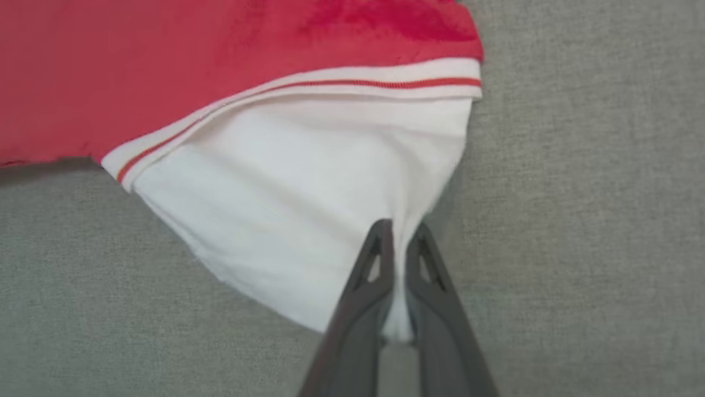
Prompt: What's the distance to the spot at (651, 292) from the camera position? Round it.
Response: Around 13 cm

Prompt: What's the distance to the spot at (166, 352) from the camera position? Round it.
Response: Around 20 cm

Prompt: What's the distance to the spot at (2, 302) from the camera position? Round it.
Response: Around 24 cm

